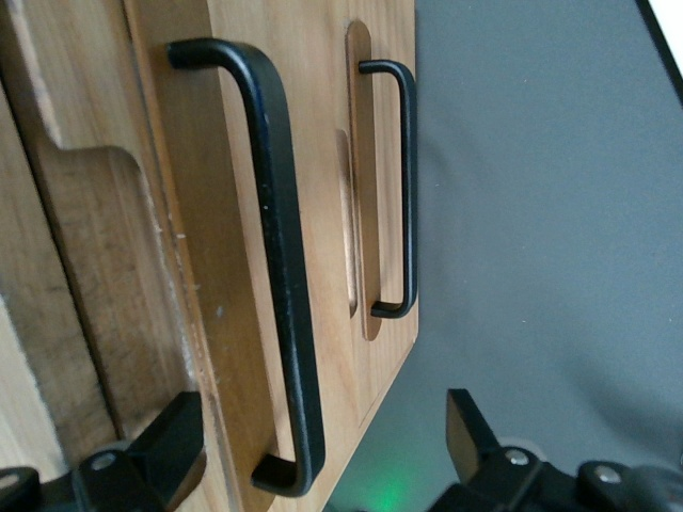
camera distance the point at 660,440 minus the point at 86,113: 28.0 cm
depth offset the point at 445,462 relative to the point at 558,64: 19.3 cm
Euclidean distance the point at 660,440 to the point at 378,116: 39.4 cm
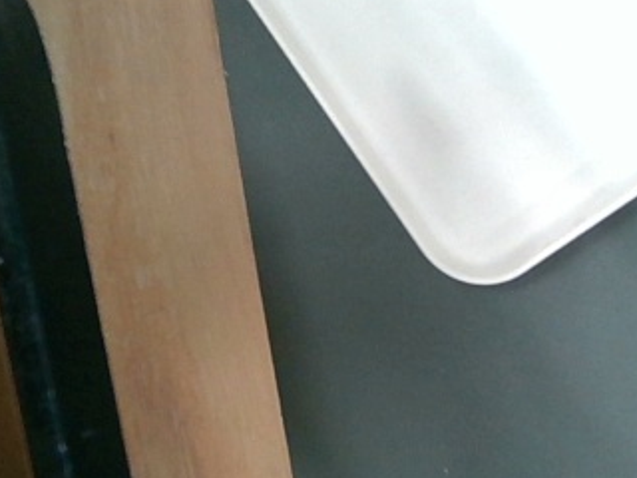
depth offset the point at 568,311 relative to the point at 208,393: 17.3 cm
Euclidean distance the point at 208,393 to the point at 263,347: 2.1 cm
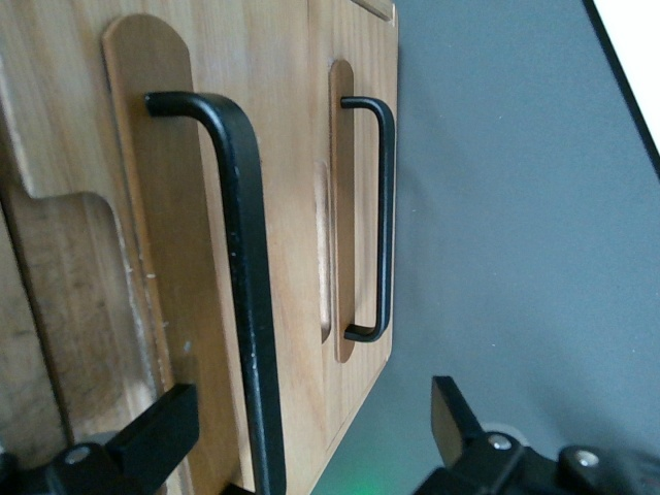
Euclidean distance the point at 310,262 to the point at 305,450: 12.5 cm
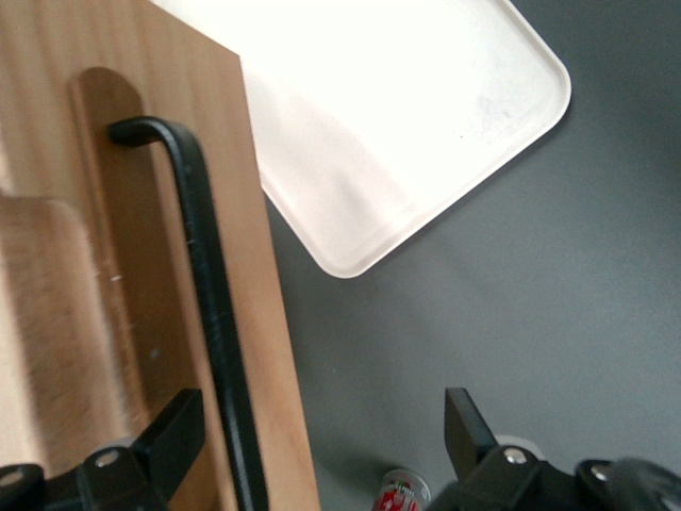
Euclidean distance the point at 46,477 to the point at 279,435: 12.3 cm
